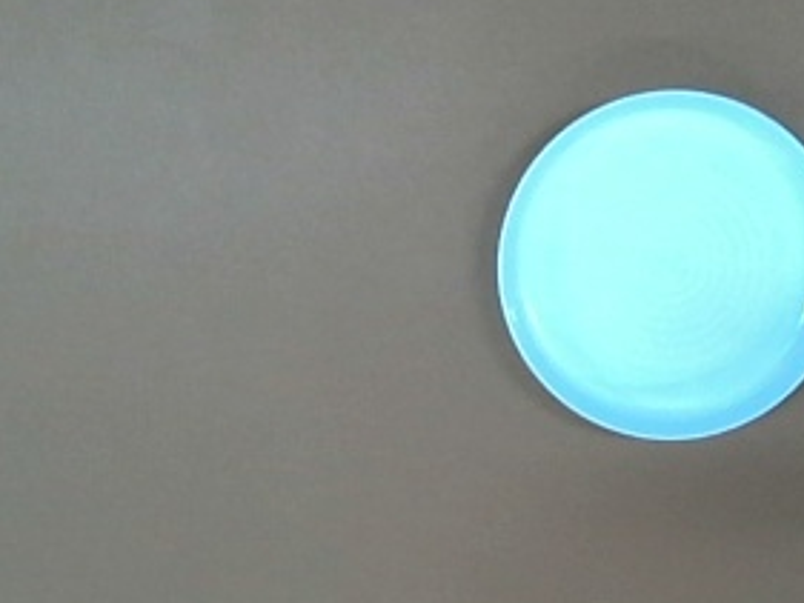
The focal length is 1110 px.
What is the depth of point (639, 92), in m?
0.596
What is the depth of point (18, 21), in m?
0.587
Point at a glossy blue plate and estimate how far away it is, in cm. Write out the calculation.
Location: (670, 270)
Edge pixels: (672, 90), (672, 438)
Apparent size = 438 − 90 = 348 px
Real size ≈ 18.6 cm
Depth = focal length × real size / apparent size = 1110 × 18.6 / 348 = 59.3 cm
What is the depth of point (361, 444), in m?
0.618
